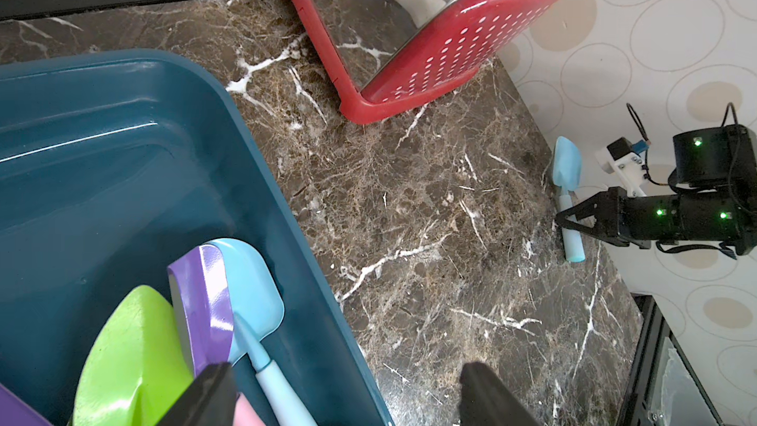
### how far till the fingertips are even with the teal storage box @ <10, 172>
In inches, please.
About 5.9 inches, forward only.

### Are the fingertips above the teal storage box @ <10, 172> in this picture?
No.

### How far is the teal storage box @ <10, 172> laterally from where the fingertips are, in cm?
22.5 centimeters to the left, approximately.

